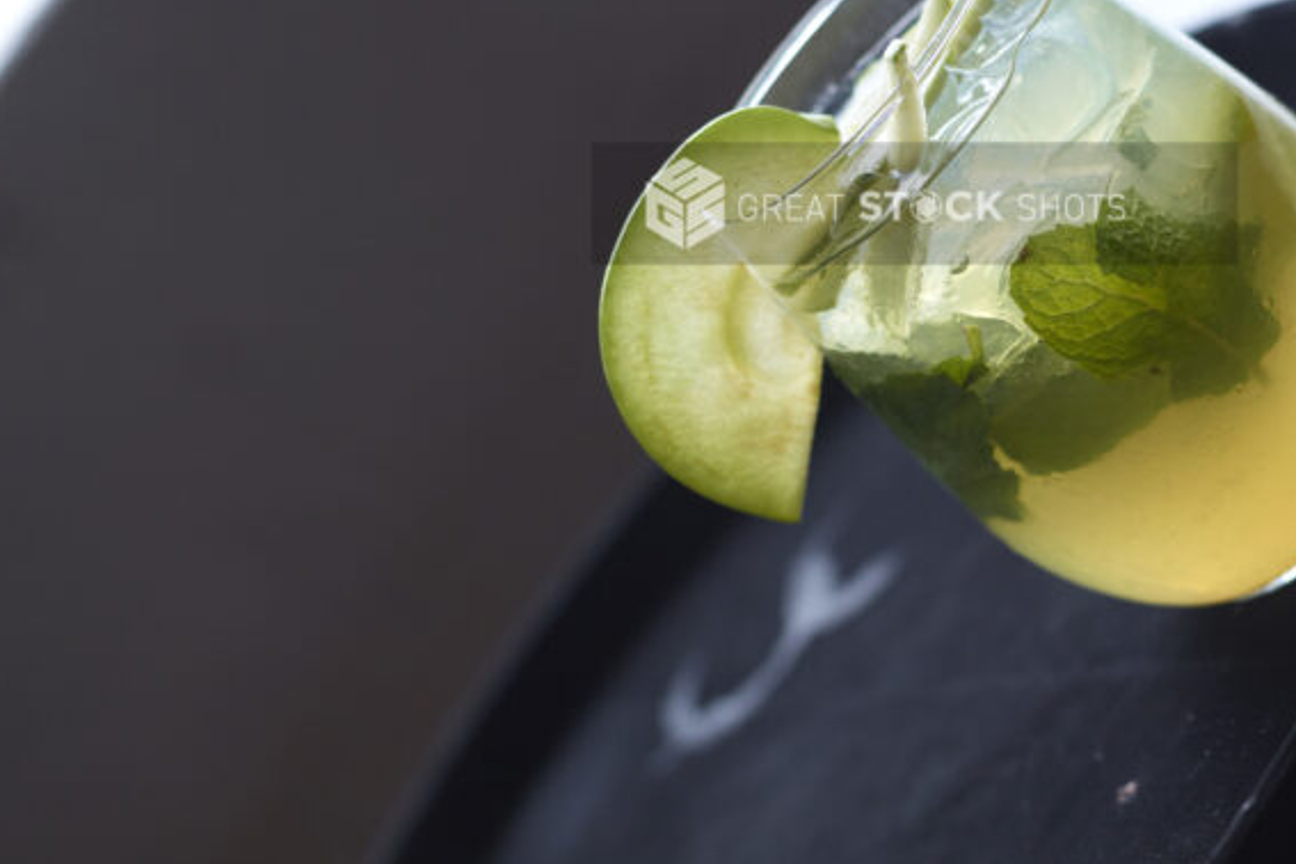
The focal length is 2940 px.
(1) Estimate depth: the point at 1132,97.
[A] 1005 millimeters
[B] 465 millimeters
Solution: B
(2) Compute the depth of the green apple slice in camera coordinates.
[A] 493 millimeters
[B] 247 millimeters
[C] 349 millimeters
Solution: A
(3) Camera-to-mint sprig near 1148,296 range?
[A] 835 millimeters
[B] 451 millimeters
[C] 2862 millimeters
[D] 1546 millimeters
Solution: B
(4) The point at 680,216 — depth?
[A] 230 millimeters
[B] 329 millimeters
[C] 472 millimeters
[D] 676 millimeters
Solution: C
